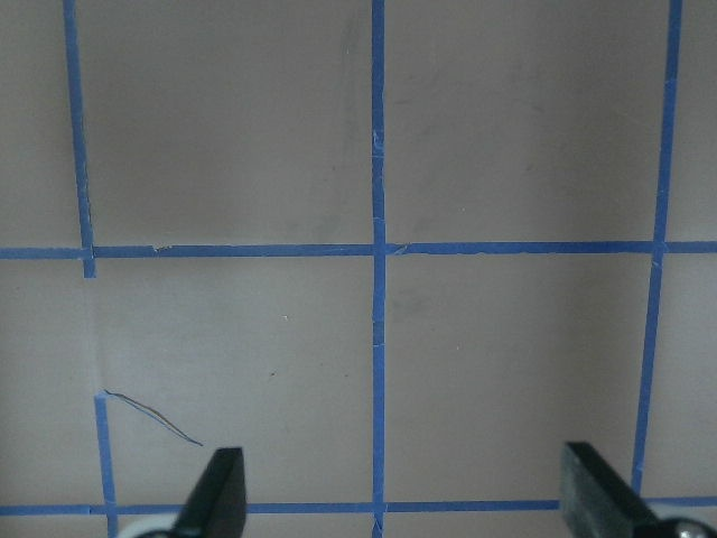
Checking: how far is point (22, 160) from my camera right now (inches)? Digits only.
16.8

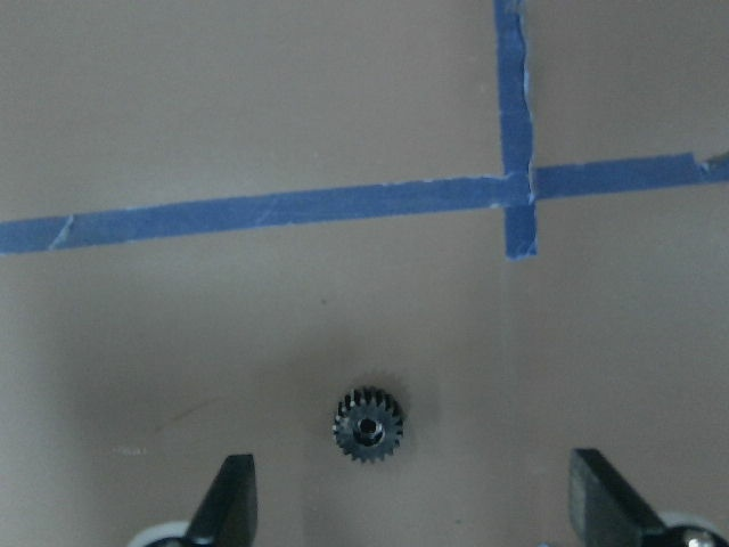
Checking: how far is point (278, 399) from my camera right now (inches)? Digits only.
6.8

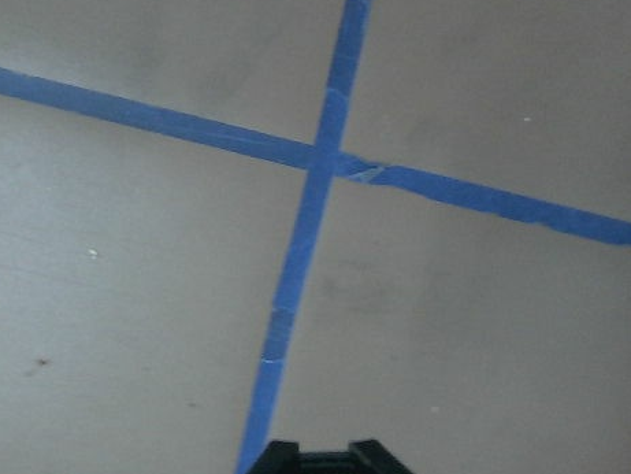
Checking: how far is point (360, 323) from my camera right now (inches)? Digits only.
10.3

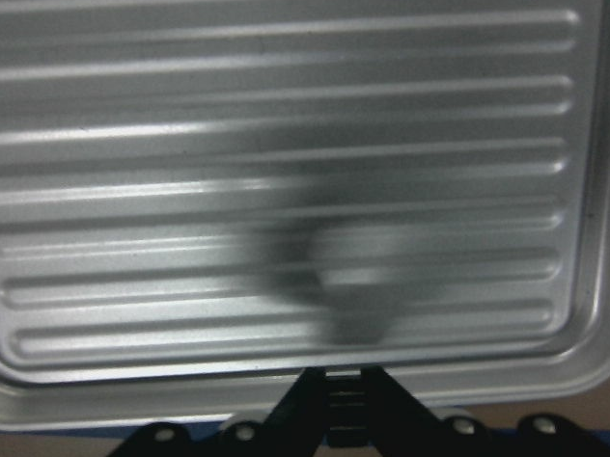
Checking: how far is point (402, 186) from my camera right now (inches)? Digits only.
6.3

